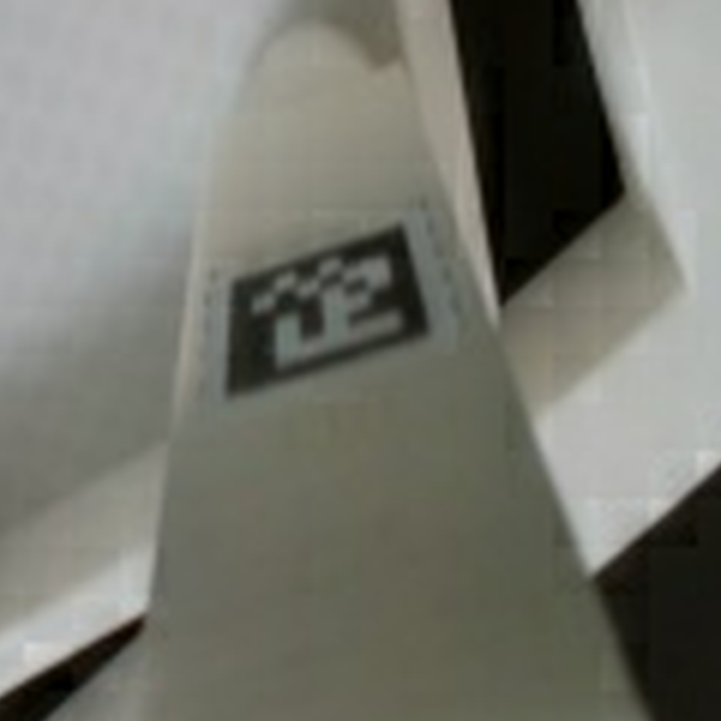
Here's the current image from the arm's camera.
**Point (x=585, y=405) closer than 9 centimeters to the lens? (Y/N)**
N

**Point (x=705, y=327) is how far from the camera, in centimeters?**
roughly 16.5 centimeters

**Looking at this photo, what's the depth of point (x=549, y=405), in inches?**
roughly 6.6 inches

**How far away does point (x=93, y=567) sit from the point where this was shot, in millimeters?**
roughly 170 millimeters

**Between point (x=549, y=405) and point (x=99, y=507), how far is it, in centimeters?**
roughly 8.5 centimeters

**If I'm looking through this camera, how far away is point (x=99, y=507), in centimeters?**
roughly 18.0 centimeters

